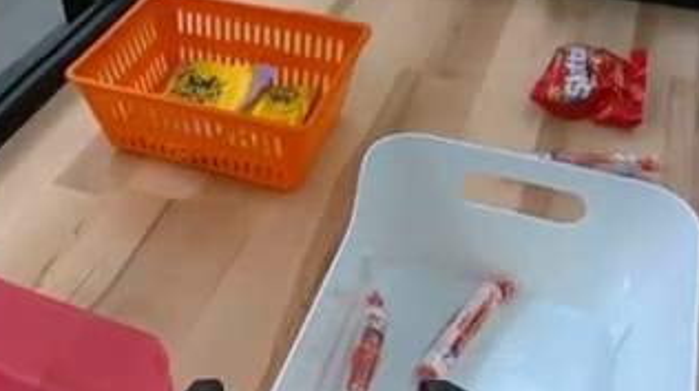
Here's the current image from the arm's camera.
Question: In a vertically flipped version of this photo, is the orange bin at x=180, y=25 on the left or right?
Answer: left

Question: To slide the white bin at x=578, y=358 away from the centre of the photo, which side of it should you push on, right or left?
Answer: left

